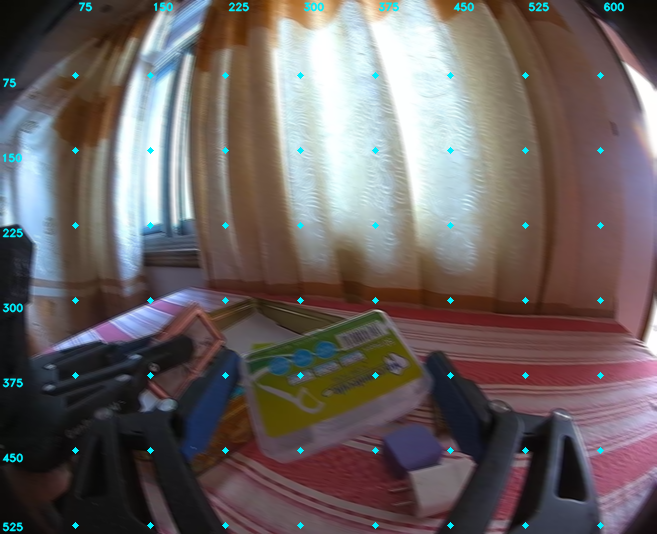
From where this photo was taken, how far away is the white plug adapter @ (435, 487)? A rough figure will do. 116 mm.
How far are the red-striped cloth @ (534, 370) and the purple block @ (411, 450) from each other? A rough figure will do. 226 mm.
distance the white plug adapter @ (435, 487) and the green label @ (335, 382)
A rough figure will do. 119 mm.
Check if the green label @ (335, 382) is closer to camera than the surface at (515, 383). Yes.
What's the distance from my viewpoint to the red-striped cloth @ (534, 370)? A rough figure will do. 239 mm.
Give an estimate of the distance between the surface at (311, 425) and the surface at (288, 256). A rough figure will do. 479 mm.
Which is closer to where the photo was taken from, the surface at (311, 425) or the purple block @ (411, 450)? The surface at (311, 425).
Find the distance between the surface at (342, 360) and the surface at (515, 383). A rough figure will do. 264 mm.
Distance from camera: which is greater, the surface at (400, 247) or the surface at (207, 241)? The surface at (207, 241).
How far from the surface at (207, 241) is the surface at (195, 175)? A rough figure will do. 194 mm.
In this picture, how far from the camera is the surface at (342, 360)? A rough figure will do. 105 mm.
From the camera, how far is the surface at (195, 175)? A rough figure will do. 576 mm.
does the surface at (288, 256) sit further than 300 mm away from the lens Yes.
